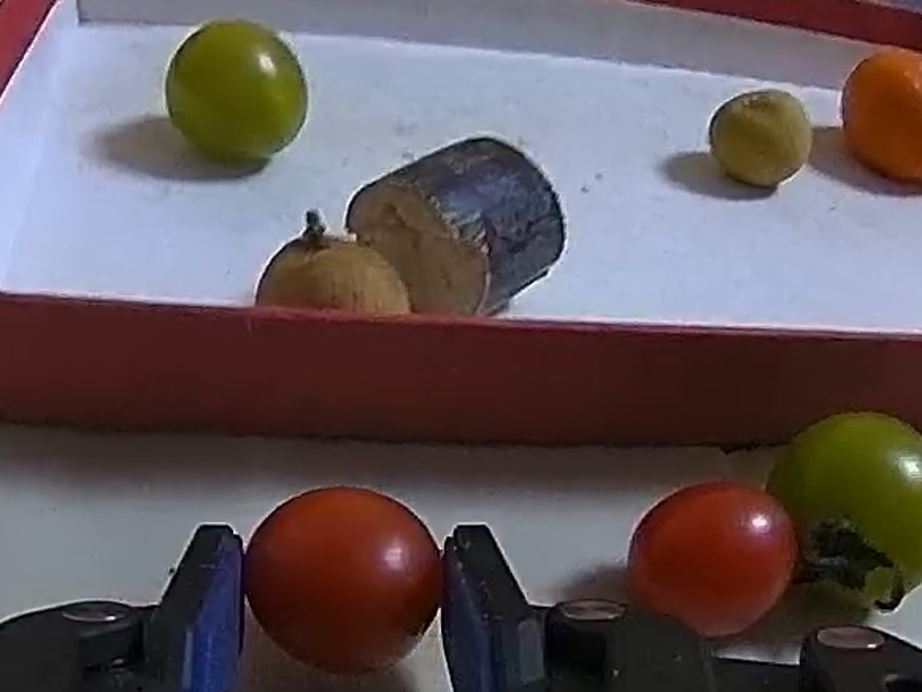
Q1. If they were exactly equal in size, which would fill more of the frame: the green tomato at (859, 486) or the green fruit at (234, 76)?
A1. the green tomato

Q2. If a tool sweeps the green tomato at (859, 486) leftward in the camera image, does the green tomato at (859, 486) get closer to the green fruit at (234, 76)?
A2. yes

Q3. Where would the green tomato at (859, 486) land, bottom or top, once the image is given a quarter-turn clockwise?
A3. bottom

Q4. Going by the picture, should the green fruit at (234, 76) be shifted right or left to make it more off-centre?
A4. left

